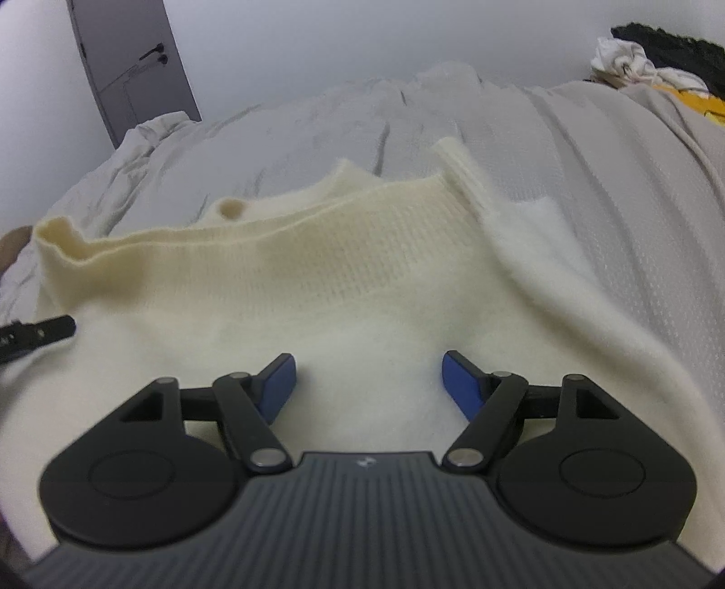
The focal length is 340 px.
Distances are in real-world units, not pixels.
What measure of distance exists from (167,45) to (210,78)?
0.36m

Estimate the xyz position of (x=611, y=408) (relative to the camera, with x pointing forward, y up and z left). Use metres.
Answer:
(0.066, -0.032, -0.062)

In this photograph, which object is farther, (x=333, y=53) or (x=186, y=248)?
(x=333, y=53)

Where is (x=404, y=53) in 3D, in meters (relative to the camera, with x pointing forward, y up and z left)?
(0.854, 0.710, -0.106)

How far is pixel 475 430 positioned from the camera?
0.07 meters

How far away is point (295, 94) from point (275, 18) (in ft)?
1.06

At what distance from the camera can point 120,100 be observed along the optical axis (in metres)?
1.39

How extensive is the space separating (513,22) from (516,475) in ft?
3.38

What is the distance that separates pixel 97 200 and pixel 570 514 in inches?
27.45

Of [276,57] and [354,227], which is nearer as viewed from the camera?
[354,227]

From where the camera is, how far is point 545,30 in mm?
622

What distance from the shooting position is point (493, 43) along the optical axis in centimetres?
72.1

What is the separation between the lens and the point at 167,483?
44 mm

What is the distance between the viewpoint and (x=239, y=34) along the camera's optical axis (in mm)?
978

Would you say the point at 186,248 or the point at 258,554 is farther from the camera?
the point at 186,248

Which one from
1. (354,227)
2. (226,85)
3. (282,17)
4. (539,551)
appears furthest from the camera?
(226,85)

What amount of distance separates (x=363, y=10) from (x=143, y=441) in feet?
3.77

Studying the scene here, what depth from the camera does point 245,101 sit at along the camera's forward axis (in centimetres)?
121.1

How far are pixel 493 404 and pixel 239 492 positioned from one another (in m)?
0.06

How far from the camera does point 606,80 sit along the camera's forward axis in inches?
23.58

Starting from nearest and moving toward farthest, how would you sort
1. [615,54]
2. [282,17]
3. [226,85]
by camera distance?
[615,54], [282,17], [226,85]

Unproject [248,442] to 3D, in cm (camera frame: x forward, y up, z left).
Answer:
(6.1, -3.3, 2.5)

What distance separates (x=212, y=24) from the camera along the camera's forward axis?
3.172 feet
